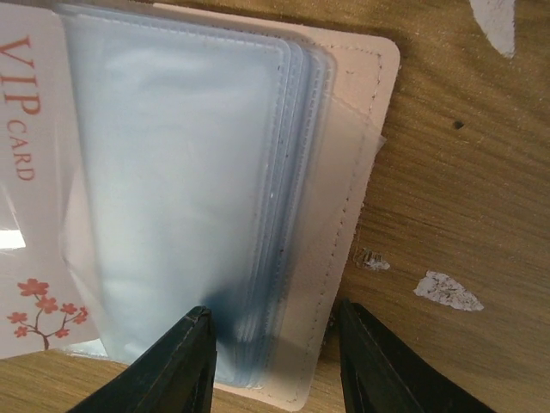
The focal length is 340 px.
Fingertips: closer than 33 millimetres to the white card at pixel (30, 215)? No
